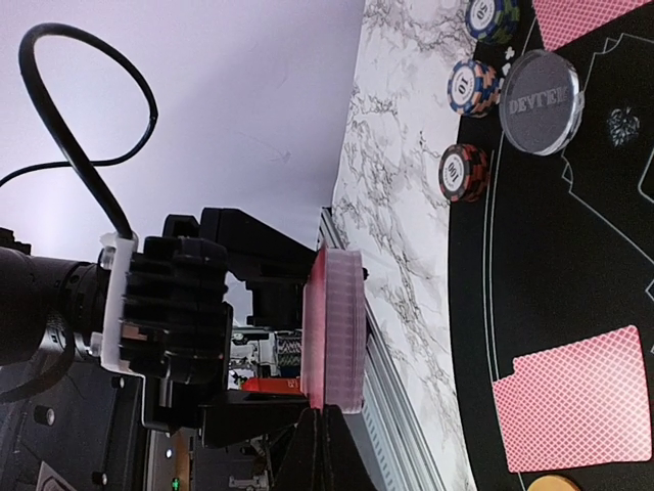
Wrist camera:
From where this photo was taken, how far away is the spot at pixel (430, 215), in m? No need to be exact.
Answer: around 0.30 m
What depth does the camera see the spot at pixel (215, 181) at, in m? No need to be exact.
Answer: around 0.63 m
How far is the spot at pixel (248, 409) from where the picture was taken, in m? No need to be exact.
Answer: around 0.15 m
Which object, the spot at pixel (379, 36) or the spot at pixel (52, 440), has more distance to the camera?
Answer: the spot at pixel (52, 440)
Estimate the distance that separates the spot at pixel (220, 476) and the spot at pixel (198, 17). Give it in m. No need to be exact.
Answer: around 3.25 m
